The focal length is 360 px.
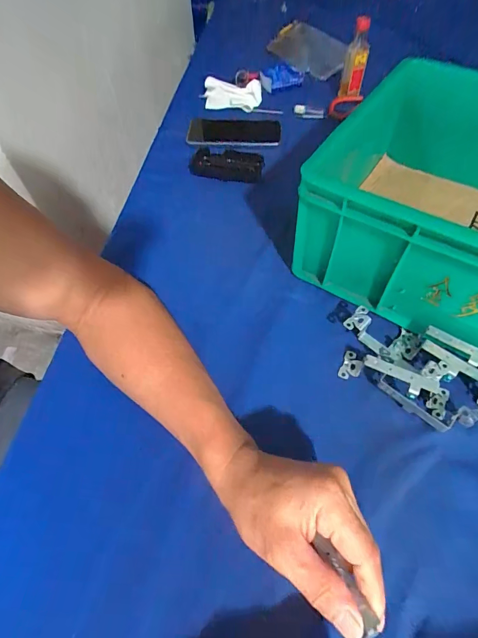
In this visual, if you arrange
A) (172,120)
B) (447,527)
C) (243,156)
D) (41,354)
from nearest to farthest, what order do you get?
(447,527)
(243,156)
(172,120)
(41,354)

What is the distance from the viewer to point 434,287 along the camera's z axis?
1.143 feet

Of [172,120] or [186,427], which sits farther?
[172,120]

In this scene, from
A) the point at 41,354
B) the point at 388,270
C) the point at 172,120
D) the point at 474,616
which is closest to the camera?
the point at 474,616

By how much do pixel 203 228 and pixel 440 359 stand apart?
399 millimetres

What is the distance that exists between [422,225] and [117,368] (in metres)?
0.297

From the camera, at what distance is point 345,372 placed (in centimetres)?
37.6

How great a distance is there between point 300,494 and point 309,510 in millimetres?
11

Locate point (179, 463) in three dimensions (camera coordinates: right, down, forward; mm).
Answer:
(-60, 145, 358)

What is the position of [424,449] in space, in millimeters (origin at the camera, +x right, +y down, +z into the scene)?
(170, 120, 326)

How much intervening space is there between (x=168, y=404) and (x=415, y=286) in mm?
270

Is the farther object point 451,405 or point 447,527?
point 451,405

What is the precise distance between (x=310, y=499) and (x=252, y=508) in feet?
0.137

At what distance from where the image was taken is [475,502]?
302mm

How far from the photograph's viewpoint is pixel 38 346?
117.6 cm

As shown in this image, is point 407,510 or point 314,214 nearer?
point 407,510

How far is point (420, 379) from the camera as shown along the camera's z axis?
0.339 meters

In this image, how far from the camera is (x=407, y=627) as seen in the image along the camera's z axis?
0.261 m

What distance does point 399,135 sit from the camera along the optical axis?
51.9 cm

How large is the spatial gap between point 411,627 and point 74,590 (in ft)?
0.939

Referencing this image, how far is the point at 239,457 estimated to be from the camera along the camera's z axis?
277 mm

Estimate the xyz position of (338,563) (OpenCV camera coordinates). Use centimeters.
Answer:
(6.8, 16.6, 24.2)

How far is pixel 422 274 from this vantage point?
346 millimetres
